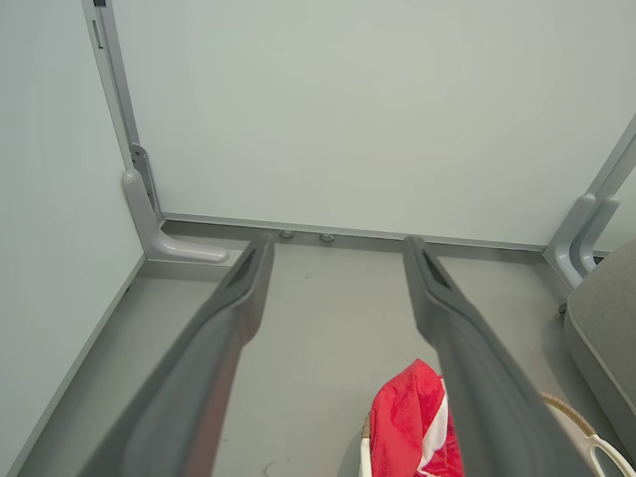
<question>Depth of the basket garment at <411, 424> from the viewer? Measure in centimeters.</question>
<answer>34.7</answer>
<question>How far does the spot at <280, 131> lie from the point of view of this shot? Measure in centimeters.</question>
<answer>62.0</answer>
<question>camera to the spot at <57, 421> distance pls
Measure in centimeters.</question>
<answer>41.8</answer>
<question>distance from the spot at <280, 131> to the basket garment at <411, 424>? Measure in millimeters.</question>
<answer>520</answer>
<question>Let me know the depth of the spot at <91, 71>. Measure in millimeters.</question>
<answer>431</answer>
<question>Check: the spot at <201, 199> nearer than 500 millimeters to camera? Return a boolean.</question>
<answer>False</answer>
